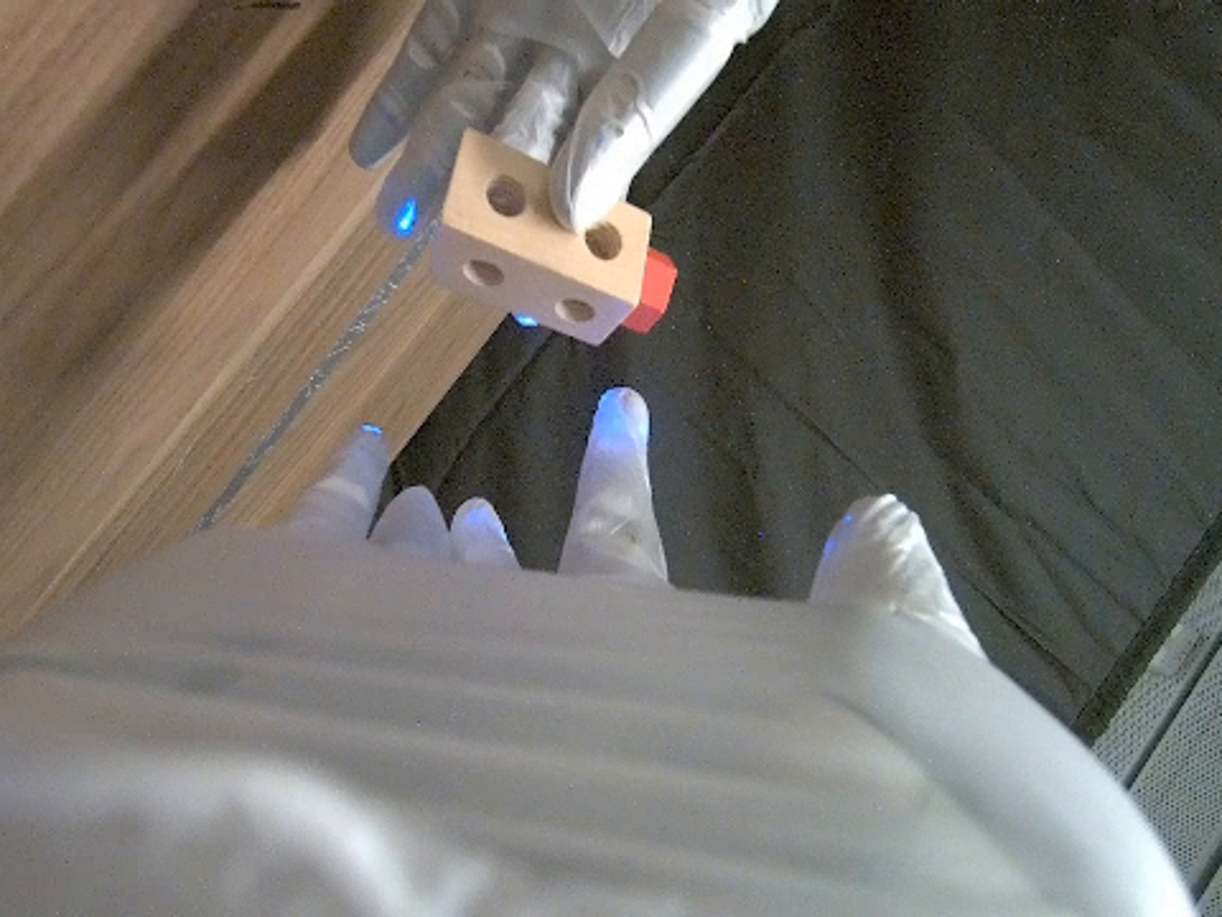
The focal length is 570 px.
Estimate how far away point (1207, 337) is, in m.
0.70
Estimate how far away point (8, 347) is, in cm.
20.8
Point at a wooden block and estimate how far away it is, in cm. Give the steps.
Location: (558, 276)
Edges: (446, 204), (641, 279)
Size in the image = sqrt((641 - 446)^2 + (279 - 204)^2) = 209 px
Real size: about 6.2 cm
Depth = focal length * real size / size in the image = 570 * 6.2 / 209 = 16.9 cm
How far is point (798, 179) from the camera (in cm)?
70.4
